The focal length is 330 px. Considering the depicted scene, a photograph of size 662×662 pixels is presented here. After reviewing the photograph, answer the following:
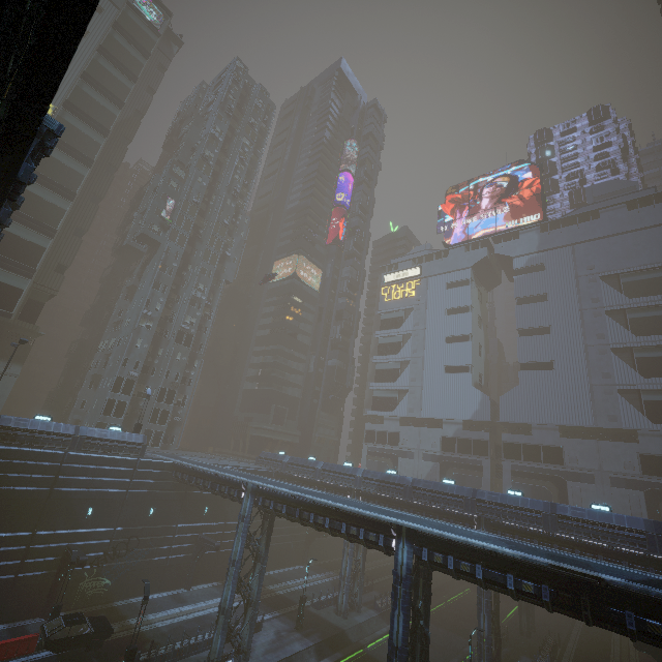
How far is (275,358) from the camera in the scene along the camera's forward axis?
68.8 m

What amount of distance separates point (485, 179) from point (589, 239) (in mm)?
26353

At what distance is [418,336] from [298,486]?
46939 millimetres

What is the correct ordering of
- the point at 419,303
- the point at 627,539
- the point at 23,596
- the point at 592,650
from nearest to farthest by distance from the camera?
the point at 627,539 < the point at 23,596 < the point at 592,650 < the point at 419,303

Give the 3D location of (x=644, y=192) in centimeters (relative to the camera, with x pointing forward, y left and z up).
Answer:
(5538, -5252, 2310)

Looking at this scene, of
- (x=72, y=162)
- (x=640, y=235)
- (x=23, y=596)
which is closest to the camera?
(x=23, y=596)

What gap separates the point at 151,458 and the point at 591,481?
54588mm

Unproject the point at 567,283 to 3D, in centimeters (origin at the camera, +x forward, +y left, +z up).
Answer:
(5475, -3909, 778)

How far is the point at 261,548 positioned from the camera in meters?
27.2

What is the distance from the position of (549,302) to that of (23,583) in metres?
71.4

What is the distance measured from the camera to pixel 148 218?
168 feet

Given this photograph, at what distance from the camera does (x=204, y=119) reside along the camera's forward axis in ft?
212

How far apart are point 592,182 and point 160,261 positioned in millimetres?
96753

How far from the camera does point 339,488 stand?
38.3 m

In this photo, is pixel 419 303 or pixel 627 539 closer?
pixel 627 539

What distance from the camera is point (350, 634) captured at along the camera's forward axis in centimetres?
3130

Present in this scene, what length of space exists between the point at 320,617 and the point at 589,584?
29149 millimetres

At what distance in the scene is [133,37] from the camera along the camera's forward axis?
53594 millimetres

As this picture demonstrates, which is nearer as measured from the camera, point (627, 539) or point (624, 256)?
point (627, 539)

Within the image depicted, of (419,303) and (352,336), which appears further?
(352,336)

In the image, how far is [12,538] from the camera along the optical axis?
2508cm

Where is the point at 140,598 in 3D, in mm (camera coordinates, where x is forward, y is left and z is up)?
(30953, 17846, -25004)

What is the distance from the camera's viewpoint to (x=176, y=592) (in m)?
33.2
